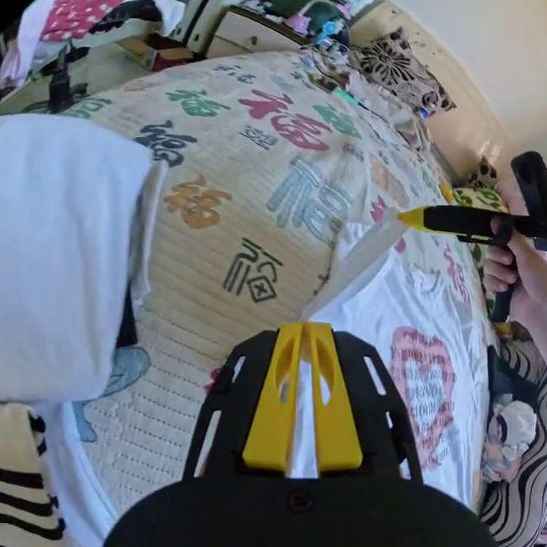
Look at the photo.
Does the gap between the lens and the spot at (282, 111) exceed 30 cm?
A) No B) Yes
B)
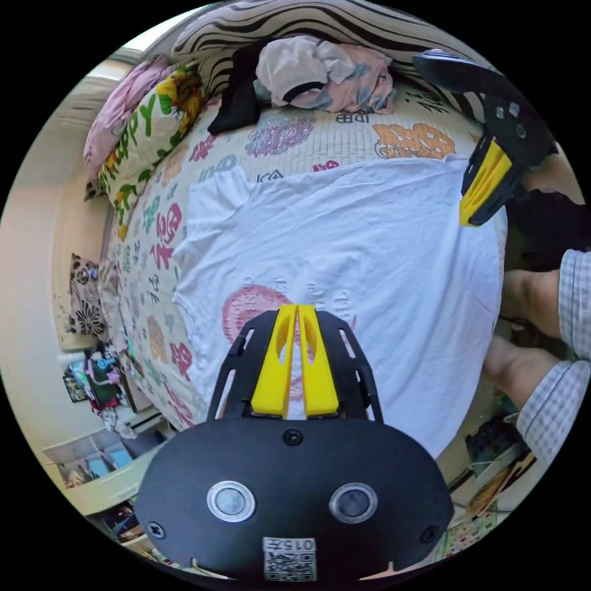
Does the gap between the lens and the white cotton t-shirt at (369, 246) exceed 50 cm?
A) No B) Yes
A)
